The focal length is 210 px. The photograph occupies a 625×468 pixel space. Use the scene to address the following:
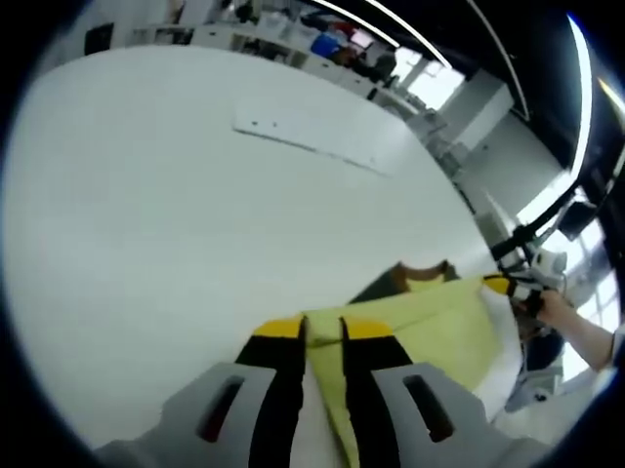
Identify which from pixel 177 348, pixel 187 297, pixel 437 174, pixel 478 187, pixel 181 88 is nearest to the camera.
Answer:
pixel 177 348

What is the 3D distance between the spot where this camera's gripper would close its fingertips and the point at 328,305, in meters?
0.046

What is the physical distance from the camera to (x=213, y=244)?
0.148m

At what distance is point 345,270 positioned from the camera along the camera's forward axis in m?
0.198

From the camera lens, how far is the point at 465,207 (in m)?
0.605

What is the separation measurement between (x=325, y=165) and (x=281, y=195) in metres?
0.107

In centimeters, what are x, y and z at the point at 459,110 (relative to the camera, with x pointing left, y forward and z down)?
(-272.5, 292.6, -233.4)

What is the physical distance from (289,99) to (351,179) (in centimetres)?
25.1

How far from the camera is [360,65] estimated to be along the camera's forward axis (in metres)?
1.767

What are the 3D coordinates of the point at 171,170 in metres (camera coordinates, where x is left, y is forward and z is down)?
(0.149, 0.161, -0.058)

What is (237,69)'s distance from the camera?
0.394 metres

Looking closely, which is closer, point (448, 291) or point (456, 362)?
point (456, 362)

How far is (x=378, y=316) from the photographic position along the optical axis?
17.0 cm

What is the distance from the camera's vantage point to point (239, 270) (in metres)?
0.148

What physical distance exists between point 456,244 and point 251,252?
1.344ft

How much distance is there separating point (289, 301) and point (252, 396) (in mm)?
104

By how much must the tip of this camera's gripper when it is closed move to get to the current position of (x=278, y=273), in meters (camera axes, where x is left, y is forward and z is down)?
(0.032, 0.039, -0.014)

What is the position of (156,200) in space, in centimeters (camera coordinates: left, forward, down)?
(14.4, 13.8, -2.5)

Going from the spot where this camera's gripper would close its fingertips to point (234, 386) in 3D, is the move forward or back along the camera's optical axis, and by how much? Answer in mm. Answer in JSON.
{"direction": "back", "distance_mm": 71}

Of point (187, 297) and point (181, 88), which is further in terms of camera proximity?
point (181, 88)

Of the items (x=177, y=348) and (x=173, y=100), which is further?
(x=173, y=100)

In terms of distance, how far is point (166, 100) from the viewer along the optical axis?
210mm

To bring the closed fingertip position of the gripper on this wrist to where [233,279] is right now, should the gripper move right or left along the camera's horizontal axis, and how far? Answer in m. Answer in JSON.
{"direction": "left", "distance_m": 0.062}

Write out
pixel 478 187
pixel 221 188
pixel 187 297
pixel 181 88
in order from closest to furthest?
pixel 187 297
pixel 221 188
pixel 181 88
pixel 478 187

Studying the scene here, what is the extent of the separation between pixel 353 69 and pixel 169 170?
2.367m

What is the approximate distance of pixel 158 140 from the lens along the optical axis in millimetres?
169

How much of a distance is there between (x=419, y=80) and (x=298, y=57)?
5318 millimetres
